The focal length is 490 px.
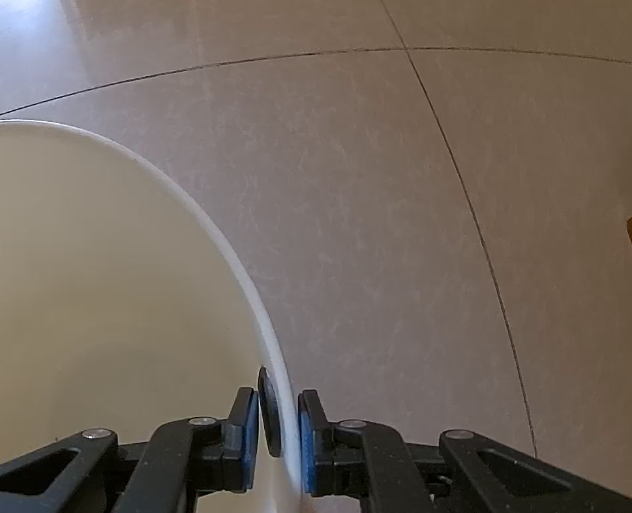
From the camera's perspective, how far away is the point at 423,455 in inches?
3.47

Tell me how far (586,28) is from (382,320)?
1.904 feet

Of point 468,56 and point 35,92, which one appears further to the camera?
point 468,56

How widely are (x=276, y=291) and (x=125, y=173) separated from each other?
0.275 meters

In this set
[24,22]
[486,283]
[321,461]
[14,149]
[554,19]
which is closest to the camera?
[321,461]

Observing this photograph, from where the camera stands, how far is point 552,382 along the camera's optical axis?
0.418m

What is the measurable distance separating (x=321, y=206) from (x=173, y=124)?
0.169m

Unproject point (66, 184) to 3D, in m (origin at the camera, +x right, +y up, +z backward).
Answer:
(-0.092, 0.028, -0.163)

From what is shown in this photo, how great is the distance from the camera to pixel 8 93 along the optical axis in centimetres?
45.4

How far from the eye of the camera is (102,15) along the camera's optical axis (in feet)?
1.653

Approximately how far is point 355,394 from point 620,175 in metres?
0.427

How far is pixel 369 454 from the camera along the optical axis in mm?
84

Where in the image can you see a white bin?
[217,242]

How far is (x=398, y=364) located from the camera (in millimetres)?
406

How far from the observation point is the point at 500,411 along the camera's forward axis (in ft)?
1.323

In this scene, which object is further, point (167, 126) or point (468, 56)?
point (468, 56)

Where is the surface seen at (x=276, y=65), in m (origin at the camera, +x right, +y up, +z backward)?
(-0.040, 0.207, -0.497)

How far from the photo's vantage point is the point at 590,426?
40.8 centimetres
